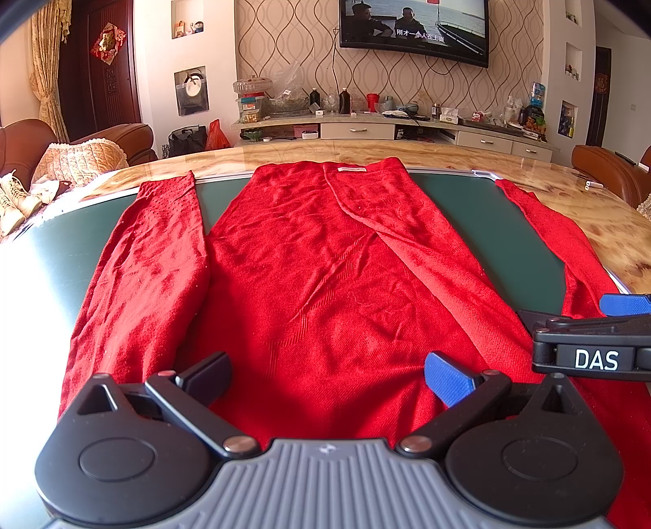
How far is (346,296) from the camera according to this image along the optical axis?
19.7 centimetres

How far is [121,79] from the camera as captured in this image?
5.292ft

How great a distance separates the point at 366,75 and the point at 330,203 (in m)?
1.999

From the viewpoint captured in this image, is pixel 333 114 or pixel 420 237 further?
pixel 333 114

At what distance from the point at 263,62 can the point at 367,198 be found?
78.99 inches

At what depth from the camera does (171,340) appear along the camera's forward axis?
0.141m

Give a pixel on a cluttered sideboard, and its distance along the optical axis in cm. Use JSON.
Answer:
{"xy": [366, 121], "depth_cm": 167.0}

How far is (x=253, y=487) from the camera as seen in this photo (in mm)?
44

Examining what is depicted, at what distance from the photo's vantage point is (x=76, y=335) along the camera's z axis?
16.0 centimetres

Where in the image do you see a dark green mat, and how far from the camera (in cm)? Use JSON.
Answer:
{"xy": [517, 243], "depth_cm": 26.0}

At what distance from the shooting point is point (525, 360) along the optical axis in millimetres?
132

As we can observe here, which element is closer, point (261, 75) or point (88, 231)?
point (88, 231)

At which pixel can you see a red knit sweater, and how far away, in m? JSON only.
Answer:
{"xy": [325, 277], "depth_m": 0.214}

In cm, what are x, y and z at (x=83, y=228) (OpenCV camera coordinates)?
(-34.1, -7.6, 31.1)

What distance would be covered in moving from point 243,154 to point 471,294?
0.549 meters

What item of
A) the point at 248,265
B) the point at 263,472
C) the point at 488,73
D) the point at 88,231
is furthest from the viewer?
the point at 488,73

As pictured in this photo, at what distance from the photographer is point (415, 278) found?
0.695ft

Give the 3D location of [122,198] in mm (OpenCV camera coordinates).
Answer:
(-328, -135, 384)

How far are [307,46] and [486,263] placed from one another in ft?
6.945

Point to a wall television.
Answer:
(414, 29)

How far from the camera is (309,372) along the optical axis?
14.9 centimetres
